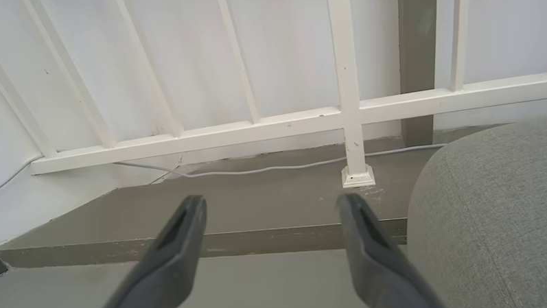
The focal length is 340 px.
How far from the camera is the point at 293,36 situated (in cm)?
88.5

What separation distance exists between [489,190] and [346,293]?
382mm

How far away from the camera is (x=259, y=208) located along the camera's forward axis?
30.83 inches

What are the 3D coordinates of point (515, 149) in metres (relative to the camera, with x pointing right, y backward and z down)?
(0.242, -0.342, -0.005)

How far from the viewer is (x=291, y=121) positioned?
72.1cm

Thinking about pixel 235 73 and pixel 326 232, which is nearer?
pixel 326 232

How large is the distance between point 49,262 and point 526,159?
41.82 inches

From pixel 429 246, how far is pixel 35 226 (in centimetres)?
104.5

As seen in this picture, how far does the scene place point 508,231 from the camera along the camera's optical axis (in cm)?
27.1

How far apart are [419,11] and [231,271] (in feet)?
2.317

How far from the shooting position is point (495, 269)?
25.7 centimetres

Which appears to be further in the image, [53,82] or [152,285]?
[53,82]

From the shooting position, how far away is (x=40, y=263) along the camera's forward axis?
2.887ft

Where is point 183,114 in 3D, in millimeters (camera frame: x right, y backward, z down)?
(-274, -1024, -118)

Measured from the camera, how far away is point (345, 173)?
806mm

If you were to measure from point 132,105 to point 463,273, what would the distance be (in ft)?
3.234

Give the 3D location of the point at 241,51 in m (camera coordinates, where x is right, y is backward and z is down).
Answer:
(-0.065, -0.681, -0.202)

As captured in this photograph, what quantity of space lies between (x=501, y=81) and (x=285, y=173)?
1.634 ft

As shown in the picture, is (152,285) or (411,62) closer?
(152,285)

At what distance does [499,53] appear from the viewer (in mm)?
779

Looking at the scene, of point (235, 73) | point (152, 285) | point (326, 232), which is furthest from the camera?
point (235, 73)

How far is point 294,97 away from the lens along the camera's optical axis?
0.966 m

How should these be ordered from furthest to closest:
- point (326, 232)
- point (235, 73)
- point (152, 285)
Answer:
point (235, 73)
point (326, 232)
point (152, 285)
